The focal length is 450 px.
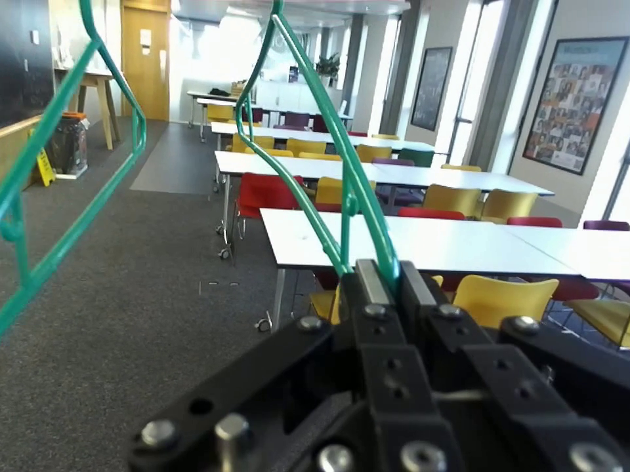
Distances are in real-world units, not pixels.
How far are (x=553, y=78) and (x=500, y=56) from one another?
0.677 metres

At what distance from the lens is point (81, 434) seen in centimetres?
179.4

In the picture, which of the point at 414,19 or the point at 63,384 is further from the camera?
the point at 414,19

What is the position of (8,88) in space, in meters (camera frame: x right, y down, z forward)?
(-2.764, -1.328, 3.938)

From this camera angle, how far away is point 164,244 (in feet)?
11.964

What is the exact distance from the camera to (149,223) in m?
3.982

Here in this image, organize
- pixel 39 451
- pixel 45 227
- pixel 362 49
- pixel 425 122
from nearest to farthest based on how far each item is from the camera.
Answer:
pixel 39 451 < pixel 45 227 < pixel 425 122 < pixel 362 49

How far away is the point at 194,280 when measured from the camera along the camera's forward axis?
3.162 metres

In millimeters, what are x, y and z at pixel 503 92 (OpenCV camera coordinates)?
(2140, -1639, 5197)

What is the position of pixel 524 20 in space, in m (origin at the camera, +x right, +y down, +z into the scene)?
(2.268, -2.340, 4.965)

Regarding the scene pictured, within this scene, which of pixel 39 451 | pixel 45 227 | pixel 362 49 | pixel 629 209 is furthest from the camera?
pixel 362 49

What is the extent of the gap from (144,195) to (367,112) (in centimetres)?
399.4

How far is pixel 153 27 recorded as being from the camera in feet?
22.071

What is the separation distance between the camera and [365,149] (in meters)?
4.712

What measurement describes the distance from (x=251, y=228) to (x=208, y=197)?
0.932 meters

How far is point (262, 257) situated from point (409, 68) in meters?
4.499

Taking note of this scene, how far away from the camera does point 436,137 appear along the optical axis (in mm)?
6260

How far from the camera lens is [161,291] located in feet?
9.704

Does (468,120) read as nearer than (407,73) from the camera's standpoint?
Yes

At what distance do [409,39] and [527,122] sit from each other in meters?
2.586

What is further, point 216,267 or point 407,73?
point 407,73

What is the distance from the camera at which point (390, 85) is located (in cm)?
703.8

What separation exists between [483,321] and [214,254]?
2240 mm
